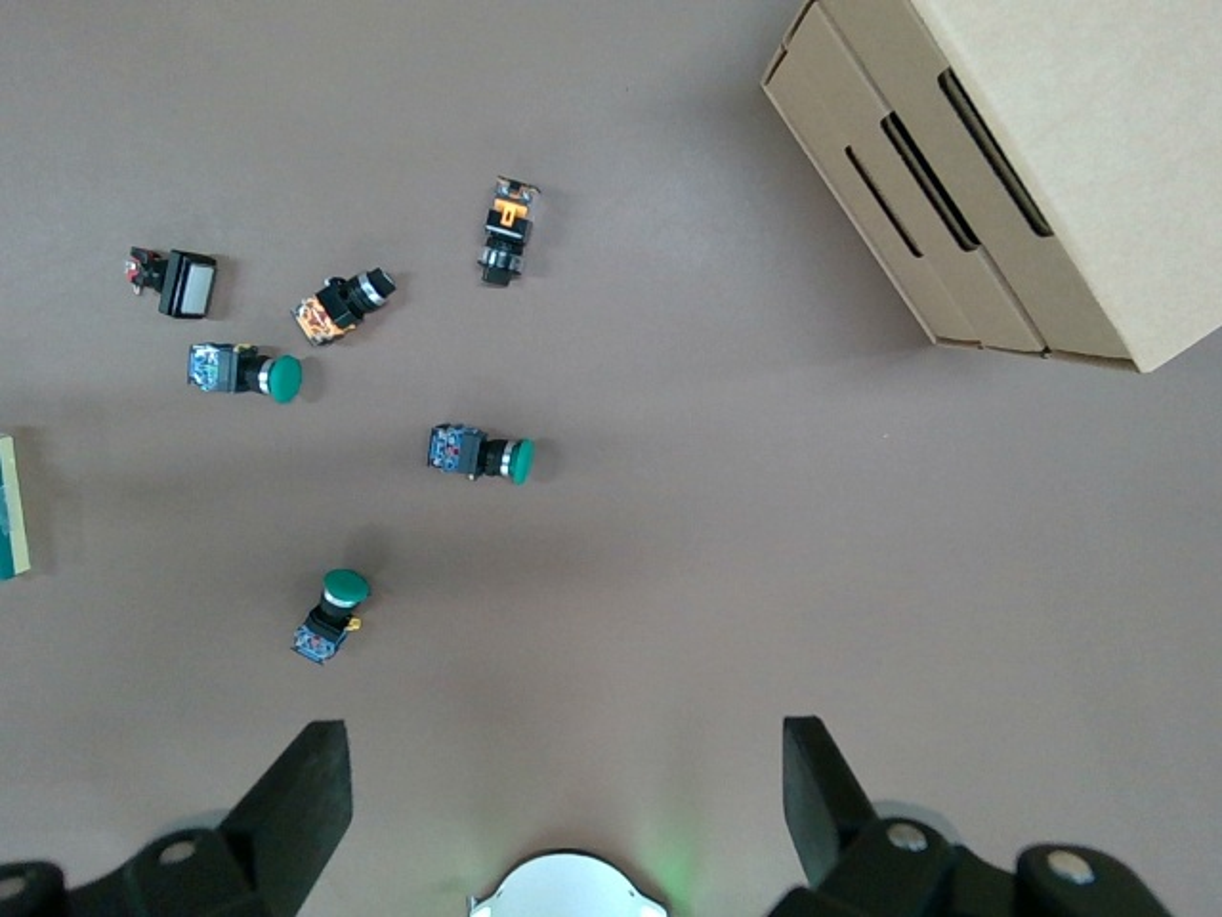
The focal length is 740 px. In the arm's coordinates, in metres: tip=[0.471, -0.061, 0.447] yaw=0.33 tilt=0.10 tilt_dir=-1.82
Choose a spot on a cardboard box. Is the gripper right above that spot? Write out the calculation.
Cardboard box: at (1032, 172)
Spot straight below the gripper: (625, 426)
Gap right in the picture: about 0.187 m
Gap up in the picture: about 0.150 m
Picture right, in the arm's axes = (cos(yaw), sin(yaw)) = (cos(0.33), sin(0.33)) = (0.946, 0.324)
Picture up, in the arm's axes = (-sin(yaw), cos(yaw)) = (-0.324, 0.946)
Move = gap right * picture right + gap up * picture up = 0.187 * (0.946, 0.324) + 0.150 * (-0.324, 0.946) = (0.128, 0.202) m
Goal = tip + move = (0.471, -0.061) + (0.128, 0.202) = (0.599, 0.141) m
Length of the move = sqrt(0.128^2 + 0.202^2) = 0.239 m
Lined up (within 0.02 m)? 0.239 >= 0.02, so no
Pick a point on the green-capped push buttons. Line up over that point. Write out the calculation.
Green-capped push buttons: at (482, 453)
Spot straight below the gripper: (625, 426)
Gap right in the picture: about -0.114 m
Gap up in the picture: about -0.018 m
Picture right, in the arm's axes = (cos(yaw), sin(yaw)) = (cos(0.33), sin(0.33)) = (0.946, 0.324)
Picture up, in the arm's axes = (-sin(yaw), cos(yaw)) = (-0.324, 0.946)
Move = gap right * picture right + gap up * picture up = -0.114 * (0.946, 0.324) + (-0.018) * (-0.324, 0.946) = (-0.102, -0.054) m
Goal = tip + move = (0.471, -0.061) + (-0.102, -0.054) = (0.369, -0.115) m
Length of the move = sqrt((-0.102)^2 + (-0.054)^2) = 0.115 m
Lined up before the move (within 0.02 m)? 0.115 >= 0.02, so no
